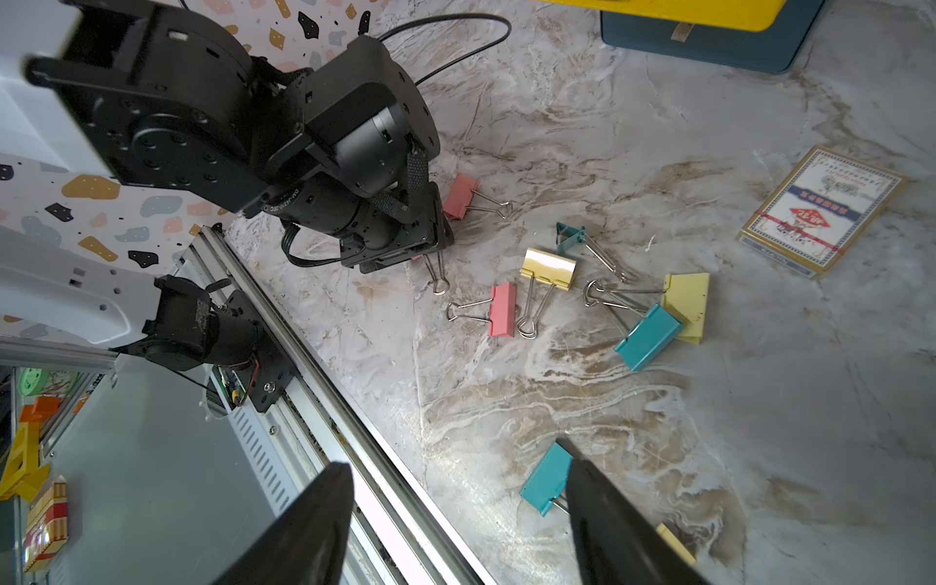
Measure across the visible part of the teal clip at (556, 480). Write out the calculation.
True span ≈ 4.7 cm
Opposite edges: (537, 510), (571, 460)
Span in pixels = √((571 - 537)² + (510 - 460)²) = 60 px
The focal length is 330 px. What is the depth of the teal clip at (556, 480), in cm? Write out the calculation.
Depth = focal length × true span / span in pixels = 330 × 4.7 / 60 = 25.9 cm
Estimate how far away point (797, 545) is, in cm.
21.5
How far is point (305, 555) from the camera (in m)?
0.069
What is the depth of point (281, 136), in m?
0.191
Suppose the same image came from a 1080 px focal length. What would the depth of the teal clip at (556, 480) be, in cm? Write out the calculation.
Depth = focal length × true span / span in pixels = 1080 × 4.7 / 60 = 84.6 cm
